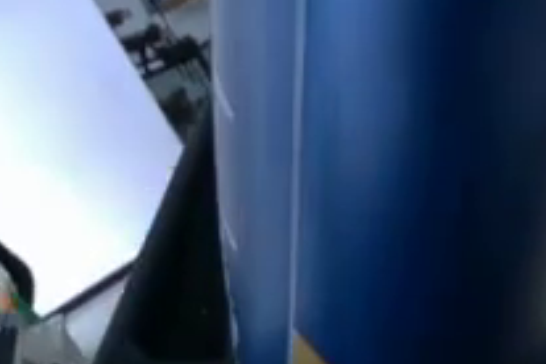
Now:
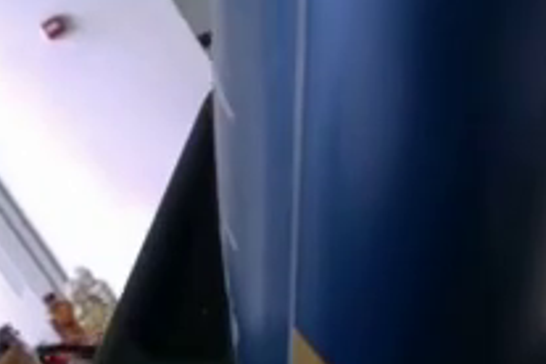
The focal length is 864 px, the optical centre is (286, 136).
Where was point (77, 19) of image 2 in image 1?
out of view
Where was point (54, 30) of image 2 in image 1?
out of view
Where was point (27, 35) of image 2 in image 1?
out of view
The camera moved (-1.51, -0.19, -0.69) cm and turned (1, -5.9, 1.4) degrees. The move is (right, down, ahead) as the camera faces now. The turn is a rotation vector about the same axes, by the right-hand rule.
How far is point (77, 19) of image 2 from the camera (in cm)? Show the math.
Match in image 1: out of view, so can't triangulate
Estimated depth ≈ 384.2 cm
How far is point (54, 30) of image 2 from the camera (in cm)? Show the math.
Match in image 1: out of view, so can't triangulate
Estimated depth ≈ 382.2 cm
